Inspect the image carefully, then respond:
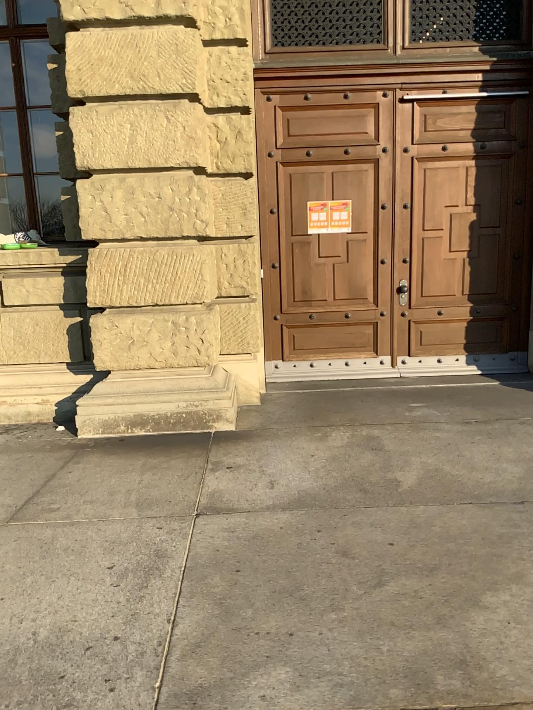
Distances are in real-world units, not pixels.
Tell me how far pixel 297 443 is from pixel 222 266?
5.20ft

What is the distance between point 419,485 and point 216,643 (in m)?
1.66

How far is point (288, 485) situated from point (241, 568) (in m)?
0.92

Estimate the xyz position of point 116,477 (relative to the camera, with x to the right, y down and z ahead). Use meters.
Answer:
(-0.94, 0.82, 3.73)

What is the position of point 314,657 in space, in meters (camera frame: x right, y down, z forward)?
(0.17, 1.11, 2.10)

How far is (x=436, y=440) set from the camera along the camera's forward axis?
409cm

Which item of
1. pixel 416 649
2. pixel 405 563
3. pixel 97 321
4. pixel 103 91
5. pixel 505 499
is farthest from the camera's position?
pixel 97 321

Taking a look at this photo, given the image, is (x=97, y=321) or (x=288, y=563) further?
(x=97, y=321)

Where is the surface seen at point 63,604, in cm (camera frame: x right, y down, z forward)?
(-84, 108, 246)

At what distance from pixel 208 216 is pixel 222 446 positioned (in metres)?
1.76

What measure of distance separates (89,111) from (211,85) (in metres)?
0.99

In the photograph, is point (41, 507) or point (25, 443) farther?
point (25, 443)

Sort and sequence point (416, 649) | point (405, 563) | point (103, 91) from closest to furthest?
point (416, 649), point (405, 563), point (103, 91)

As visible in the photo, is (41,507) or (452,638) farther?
(41,507)

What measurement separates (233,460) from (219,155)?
248 centimetres

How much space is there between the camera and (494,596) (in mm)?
2387

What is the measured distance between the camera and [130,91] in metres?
4.23

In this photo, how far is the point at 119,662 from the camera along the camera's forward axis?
211 cm

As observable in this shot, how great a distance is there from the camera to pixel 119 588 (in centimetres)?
256

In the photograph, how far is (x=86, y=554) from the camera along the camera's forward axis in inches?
111

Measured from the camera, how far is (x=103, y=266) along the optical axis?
177 inches

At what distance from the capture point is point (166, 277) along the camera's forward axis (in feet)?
14.8

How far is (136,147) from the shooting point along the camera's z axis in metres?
4.30
